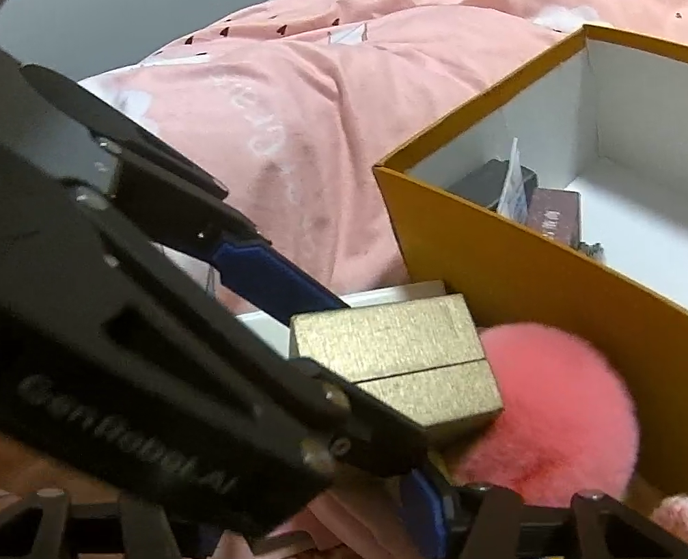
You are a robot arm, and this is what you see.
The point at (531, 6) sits 53.2 centimetres from the camera.
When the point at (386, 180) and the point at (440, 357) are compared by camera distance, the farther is the point at (386, 180).
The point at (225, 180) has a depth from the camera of 28.8 centimetres.
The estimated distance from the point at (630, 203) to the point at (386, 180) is 20.9 centimetres.
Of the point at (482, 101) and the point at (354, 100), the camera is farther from the point at (354, 100).
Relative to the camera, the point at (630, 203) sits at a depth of 33.4 centimetres.
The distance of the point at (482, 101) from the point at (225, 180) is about 15.5 centimetres.
